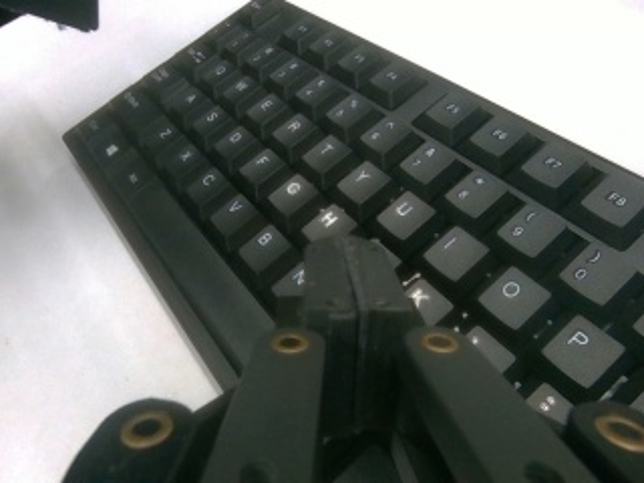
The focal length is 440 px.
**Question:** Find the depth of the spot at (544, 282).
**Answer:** The distance between the lens and the spot at (544, 282) is 117 millimetres.

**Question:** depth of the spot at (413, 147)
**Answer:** The image puts the spot at (413, 147) at a depth of 151 millimetres.

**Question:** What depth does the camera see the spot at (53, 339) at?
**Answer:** The range from the camera to the spot at (53, 339) is 160 millimetres.

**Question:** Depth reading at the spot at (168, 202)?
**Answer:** The estimated depth of the spot at (168, 202) from the camera is 160 millimetres.

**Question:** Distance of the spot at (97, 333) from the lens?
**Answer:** The range from the camera to the spot at (97, 333) is 157 millimetres.

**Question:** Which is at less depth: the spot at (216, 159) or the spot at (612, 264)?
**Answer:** Looking at the spot at (216, 159) and the spot at (612, 264), the camera sits closer to the spot at (612, 264).

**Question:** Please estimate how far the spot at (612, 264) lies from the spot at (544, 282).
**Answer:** distance from the spot at (612, 264) to the spot at (544, 282) is roughly 16 millimetres

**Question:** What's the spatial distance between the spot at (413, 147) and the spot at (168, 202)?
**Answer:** The spot at (413, 147) and the spot at (168, 202) are 90 millimetres apart.

